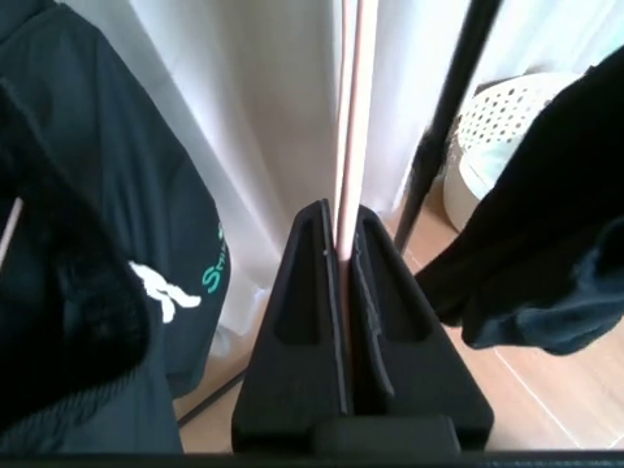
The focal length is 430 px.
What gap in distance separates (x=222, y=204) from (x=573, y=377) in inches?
39.71

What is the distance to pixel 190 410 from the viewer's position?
1.14 metres

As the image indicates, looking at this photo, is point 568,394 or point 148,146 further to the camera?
point 568,394

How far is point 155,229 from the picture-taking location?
1.306 feet

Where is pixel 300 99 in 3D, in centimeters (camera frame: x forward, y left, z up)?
(61.8, 1.6, 19.6)

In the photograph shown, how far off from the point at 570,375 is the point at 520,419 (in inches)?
6.92

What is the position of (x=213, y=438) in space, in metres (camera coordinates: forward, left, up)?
(1.108, 0.257, -0.535)

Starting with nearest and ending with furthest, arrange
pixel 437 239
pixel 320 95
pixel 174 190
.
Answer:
pixel 174 190
pixel 320 95
pixel 437 239

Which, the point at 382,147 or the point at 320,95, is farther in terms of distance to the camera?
the point at 382,147

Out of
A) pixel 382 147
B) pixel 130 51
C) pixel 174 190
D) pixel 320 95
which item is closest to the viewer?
pixel 130 51

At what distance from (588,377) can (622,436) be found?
143 mm

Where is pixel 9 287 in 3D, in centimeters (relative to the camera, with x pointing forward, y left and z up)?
(24.5, 17.7, -3.2)

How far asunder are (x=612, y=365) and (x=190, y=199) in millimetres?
1158

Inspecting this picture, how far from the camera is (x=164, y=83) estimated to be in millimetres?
406

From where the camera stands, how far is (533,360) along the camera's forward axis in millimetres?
1120

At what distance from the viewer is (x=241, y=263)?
96.6 centimetres

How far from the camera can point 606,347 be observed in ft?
3.66

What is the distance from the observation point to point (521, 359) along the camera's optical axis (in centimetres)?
112.3

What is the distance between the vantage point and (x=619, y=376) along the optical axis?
1.09 meters

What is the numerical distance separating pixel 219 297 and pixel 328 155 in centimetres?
32.1

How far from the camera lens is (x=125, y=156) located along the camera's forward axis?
369mm

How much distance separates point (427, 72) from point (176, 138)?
19.28 inches

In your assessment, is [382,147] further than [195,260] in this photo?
Yes
